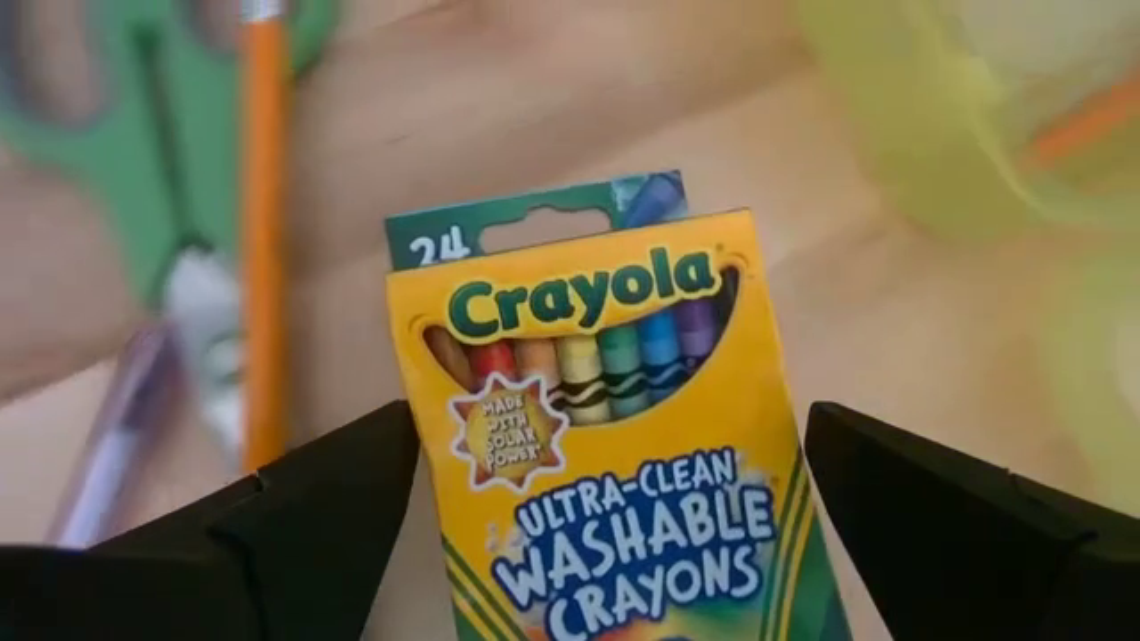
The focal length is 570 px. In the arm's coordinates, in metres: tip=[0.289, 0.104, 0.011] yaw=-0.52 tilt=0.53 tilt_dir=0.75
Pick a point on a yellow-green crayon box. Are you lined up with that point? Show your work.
Yellow-green crayon box: pixel (631, 526)
Where the gripper would land: (620, 421)
Gap right in the image ≈ 0.000 m
Gap up in the image ≈ -0.018 m
Image right, in the arm's axes = (cos(yaw), sin(yaw)) = (cos(-0.52), sin(-0.52)) = (0.868, -0.497)
Image up, in the arm's axes = (-sin(yaw), cos(yaw)) = (0.497, 0.868)
Move = gap right * image right + gap up * image up = 0.000 * (0.868, -0.497) + (-0.018) * (0.497, 0.868) = (-0.009, -0.016) m
Target = tip + move = (0.289, 0.104) + (-0.009, -0.016) = (0.280, 0.088) m
Distance to move = sqrt((-0.009)^2 + (-0.016)^2) = 0.018 m
Lined up (within 0.02 m)? 0.018 < 0.02, so yes
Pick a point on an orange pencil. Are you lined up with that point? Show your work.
Orange pencil: pixel (262, 371)
Where the gripper would land: (620, 421)
Gap right in the image ≈ -0.074 m
Gap up in the image ≈ 0.010 m
Image right, in the arm's axes = (cos(yaw), sin(yaw)) = (cos(-0.52), sin(-0.52)) = (0.868, -0.497)
Image up, in the arm's axes = (-sin(yaw), cos(yaw)) = (0.497, 0.868)
Move = gap right * image right + gap up * image up = -0.074 * (0.868, -0.497) + 0.010 * (0.497, 0.868) = (-0.059, 0.045) m
Target = tip + move = (0.289, 0.104) + (-0.059, 0.045) = (0.230, 0.149) m
Distance to move = sqrt((-0.059)^2 + 0.045^2) = 0.074 m
Lined up (within 0.02 m)? 0.074 >= 0.02, so no
